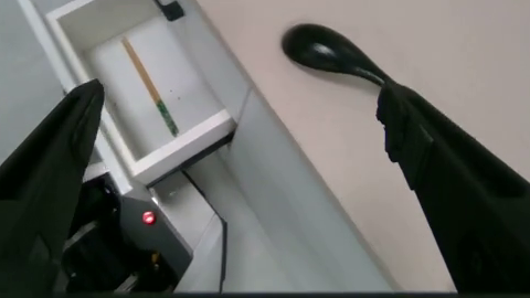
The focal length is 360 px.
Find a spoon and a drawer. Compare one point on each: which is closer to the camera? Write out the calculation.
Spoon: pixel (316, 46), depth ≈ 27.6 cm
Drawer: pixel (107, 35), depth ≈ 74.3 cm
Depths: 27.6 < 74.3
Closer: spoon
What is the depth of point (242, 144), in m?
0.55
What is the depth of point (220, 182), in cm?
101.7
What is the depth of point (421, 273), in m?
0.25
